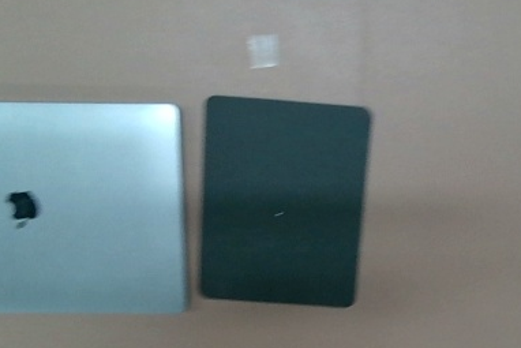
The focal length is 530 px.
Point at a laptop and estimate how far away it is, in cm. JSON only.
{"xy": [26, 206], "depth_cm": 51.2}
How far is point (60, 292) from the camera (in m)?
0.53
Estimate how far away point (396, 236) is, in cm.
54.0
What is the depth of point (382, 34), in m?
0.50
